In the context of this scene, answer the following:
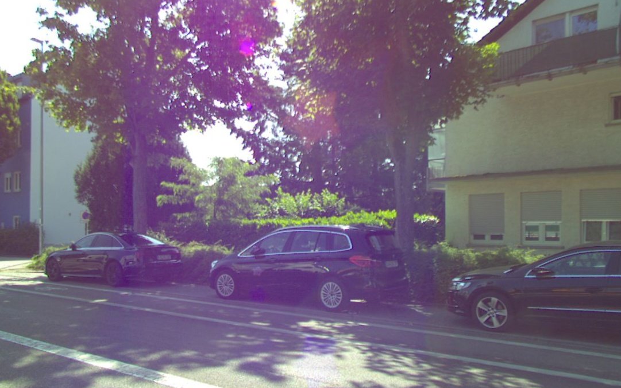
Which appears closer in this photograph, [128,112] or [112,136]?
[128,112]

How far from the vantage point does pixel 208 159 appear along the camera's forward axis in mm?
22636

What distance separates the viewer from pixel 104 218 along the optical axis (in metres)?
25.2

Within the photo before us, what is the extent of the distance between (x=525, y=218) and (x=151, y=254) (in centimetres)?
1212

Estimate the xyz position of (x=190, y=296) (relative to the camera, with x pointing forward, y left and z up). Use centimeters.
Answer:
(1322, 283, -235)

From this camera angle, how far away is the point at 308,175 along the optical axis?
37.3 m

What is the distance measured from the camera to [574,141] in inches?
730

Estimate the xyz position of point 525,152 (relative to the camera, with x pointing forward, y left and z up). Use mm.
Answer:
(19524, -6897, 1294)

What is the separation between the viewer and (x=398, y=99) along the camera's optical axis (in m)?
12.9

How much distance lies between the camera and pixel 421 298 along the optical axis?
1220 cm

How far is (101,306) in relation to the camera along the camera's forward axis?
1076 cm

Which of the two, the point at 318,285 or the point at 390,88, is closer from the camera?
the point at 318,285

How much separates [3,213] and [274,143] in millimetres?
18142

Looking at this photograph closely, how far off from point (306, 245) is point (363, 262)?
1.58 m

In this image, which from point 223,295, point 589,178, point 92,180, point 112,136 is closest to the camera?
point 223,295

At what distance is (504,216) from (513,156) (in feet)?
6.30

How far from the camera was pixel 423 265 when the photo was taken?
41.8 ft

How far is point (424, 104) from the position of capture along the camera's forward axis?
12.4 meters

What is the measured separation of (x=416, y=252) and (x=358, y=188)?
70.2 feet

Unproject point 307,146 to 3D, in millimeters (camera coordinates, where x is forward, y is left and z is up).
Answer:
(33822, 244, 2715)

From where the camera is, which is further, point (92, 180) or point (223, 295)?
point (92, 180)

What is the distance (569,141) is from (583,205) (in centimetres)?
194

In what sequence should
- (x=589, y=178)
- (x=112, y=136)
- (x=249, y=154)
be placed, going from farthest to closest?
1. (x=249, y=154)
2. (x=112, y=136)
3. (x=589, y=178)
